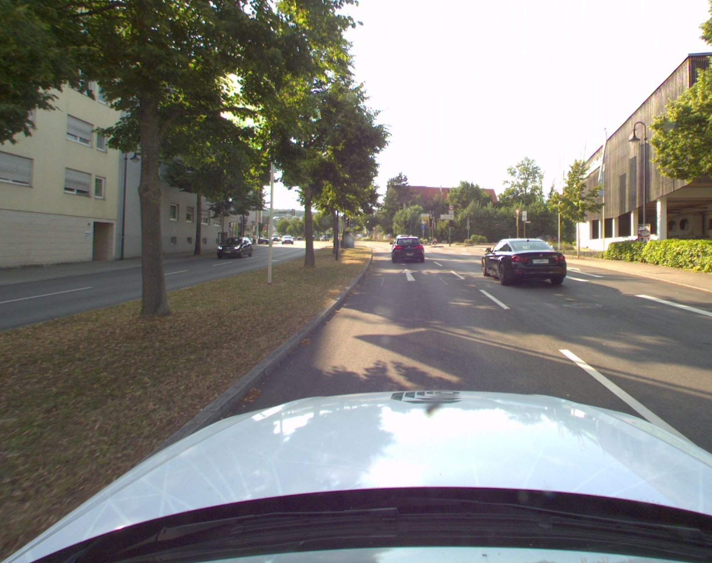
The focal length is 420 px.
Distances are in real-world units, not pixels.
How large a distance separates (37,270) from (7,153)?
16.7ft

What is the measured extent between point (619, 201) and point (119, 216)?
105 ft

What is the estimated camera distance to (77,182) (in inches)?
934

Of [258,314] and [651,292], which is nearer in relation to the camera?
[258,314]

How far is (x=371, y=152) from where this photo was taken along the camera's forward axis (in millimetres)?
16285

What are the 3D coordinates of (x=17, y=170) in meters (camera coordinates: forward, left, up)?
(20.08, 14.22, 4.82)

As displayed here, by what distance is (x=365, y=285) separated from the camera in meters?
13.2

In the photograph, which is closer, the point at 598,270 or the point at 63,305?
the point at 63,305

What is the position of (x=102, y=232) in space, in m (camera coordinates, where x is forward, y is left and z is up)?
(26.95, 14.44, 2.98)

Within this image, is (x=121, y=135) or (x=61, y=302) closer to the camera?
(x=121, y=135)

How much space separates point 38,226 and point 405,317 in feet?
67.3

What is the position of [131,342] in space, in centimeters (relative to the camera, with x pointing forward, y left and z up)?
(606, 281, -73)

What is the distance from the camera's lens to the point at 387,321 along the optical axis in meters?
7.59

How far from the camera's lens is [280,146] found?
27.4ft

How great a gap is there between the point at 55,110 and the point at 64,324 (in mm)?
3998

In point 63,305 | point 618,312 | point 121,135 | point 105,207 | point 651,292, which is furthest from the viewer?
point 105,207

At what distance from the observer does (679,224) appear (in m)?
28.8

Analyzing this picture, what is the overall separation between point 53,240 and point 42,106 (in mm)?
20840

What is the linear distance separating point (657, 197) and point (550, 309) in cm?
1670

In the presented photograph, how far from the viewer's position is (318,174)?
20600 mm

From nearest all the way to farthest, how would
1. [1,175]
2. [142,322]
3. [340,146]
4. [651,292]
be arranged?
1. [142,322]
2. [651,292]
3. [340,146]
4. [1,175]

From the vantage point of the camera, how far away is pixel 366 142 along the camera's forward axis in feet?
50.5

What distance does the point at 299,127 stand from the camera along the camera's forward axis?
754 cm
